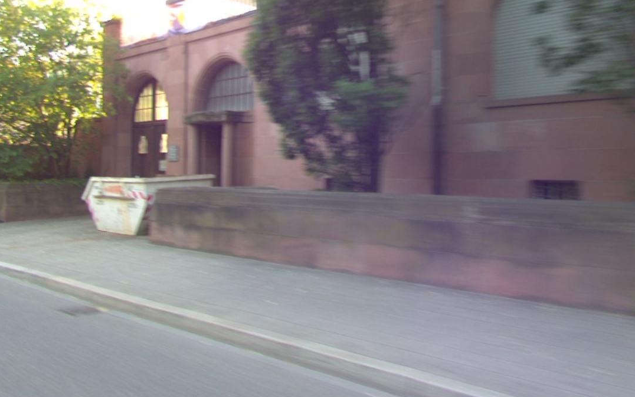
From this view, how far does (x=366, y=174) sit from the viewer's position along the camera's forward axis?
9.35 metres

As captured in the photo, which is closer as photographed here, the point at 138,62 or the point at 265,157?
the point at 265,157

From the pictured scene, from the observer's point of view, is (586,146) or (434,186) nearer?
(586,146)

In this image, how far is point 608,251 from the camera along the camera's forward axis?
588 centimetres

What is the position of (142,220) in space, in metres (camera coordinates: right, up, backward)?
(-3.73, -0.45, -12.72)

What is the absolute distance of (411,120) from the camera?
10.9 meters

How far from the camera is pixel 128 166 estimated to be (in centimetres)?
1904

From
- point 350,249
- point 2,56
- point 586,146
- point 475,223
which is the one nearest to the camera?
point 475,223

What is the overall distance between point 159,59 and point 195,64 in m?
1.85

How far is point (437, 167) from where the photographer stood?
1036 cm

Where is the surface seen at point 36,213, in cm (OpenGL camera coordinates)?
(-822, -40, -1749)

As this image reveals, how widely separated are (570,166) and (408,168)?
2.98 metres

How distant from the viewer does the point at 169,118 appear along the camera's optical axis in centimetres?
1667

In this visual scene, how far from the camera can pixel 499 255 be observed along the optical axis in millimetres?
6673

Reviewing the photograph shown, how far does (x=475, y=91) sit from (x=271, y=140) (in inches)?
205

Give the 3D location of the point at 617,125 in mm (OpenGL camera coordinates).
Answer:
(4394, 1033, -8494)

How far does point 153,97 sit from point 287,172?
277 inches

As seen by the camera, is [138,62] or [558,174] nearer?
[558,174]

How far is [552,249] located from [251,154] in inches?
374

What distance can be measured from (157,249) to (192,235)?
1083 mm

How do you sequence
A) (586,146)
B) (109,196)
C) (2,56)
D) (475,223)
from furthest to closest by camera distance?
1. (2,56)
2. (109,196)
3. (586,146)
4. (475,223)

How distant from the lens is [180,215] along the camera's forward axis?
11.0 metres

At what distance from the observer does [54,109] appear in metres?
16.2
